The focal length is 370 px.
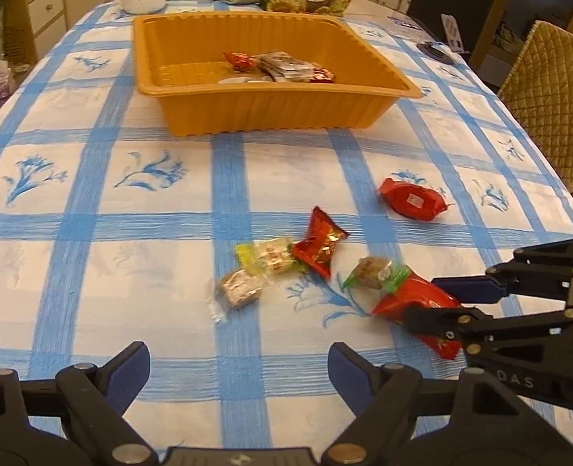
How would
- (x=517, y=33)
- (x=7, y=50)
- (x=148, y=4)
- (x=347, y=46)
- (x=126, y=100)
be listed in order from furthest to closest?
(x=517, y=33) → (x=7, y=50) → (x=148, y=4) → (x=347, y=46) → (x=126, y=100)

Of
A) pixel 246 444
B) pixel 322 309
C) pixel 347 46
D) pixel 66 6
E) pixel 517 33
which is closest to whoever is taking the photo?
pixel 246 444

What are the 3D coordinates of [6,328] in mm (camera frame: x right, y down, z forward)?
(-180, 60, 182)

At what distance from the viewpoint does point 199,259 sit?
248 mm

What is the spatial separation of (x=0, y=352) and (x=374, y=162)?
355mm

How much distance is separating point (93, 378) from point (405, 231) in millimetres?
273

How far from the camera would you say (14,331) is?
0.18 meters

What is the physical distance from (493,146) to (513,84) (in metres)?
0.70

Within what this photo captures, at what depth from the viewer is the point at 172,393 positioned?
0.19 metres

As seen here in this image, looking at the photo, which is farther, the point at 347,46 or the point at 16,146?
the point at 347,46

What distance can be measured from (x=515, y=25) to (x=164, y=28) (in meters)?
4.15

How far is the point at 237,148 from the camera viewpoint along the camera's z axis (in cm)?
32.9

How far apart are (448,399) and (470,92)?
0.64 m

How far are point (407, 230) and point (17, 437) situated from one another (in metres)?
0.31

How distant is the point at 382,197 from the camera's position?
0.33 meters

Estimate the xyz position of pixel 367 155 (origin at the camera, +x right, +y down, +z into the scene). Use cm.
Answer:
(8.2, -7.8, 36.2)

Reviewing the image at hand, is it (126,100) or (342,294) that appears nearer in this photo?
(342,294)

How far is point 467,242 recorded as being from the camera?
31.7 centimetres

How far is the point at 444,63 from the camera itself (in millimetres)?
645

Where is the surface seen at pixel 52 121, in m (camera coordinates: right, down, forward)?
(-0.238, -0.122, 0.315)

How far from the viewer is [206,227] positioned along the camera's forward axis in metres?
0.27

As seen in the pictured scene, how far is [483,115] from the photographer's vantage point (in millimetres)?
526
